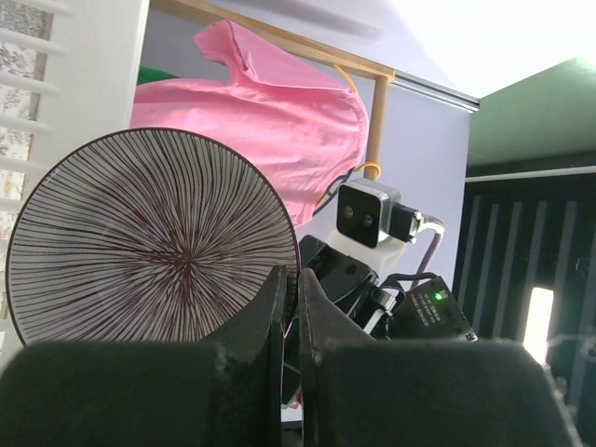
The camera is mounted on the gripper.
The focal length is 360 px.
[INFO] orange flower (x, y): Orange flower not found.
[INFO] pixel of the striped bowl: (154, 237)
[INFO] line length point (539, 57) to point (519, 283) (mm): 1986
